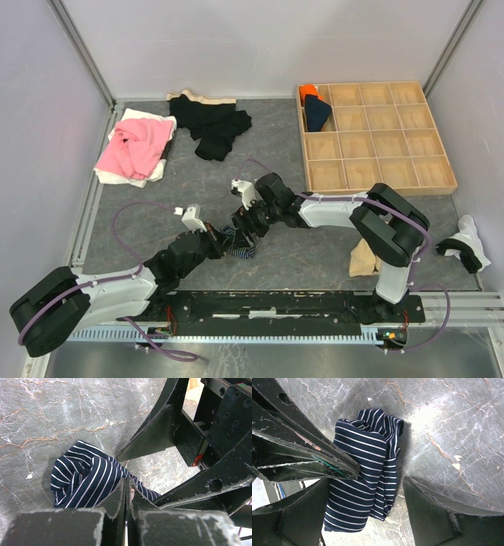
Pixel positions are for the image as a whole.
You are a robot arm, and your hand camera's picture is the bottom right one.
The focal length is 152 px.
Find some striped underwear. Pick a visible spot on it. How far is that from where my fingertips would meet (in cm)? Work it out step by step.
Where the fingertips would meet: at (366, 479), depth: about 15.0 cm
Striped underwear: at (364, 448), depth: about 13.3 cm
Ahead = object depth - fingertip depth = 13.3 - 15.0 = -1.7 cm
Right of the fingertips: about -0.2 cm
Down from the fingertips: about -2.9 cm
Distance = sqrt(ahead^2 + right^2 + down^2) = sqrt((-1.7)^2 + (-0.2)^2 + (-2.9)^2) = 3.4 cm
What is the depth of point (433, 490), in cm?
14.0
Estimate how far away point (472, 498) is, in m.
0.125
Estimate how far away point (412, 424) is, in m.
0.144
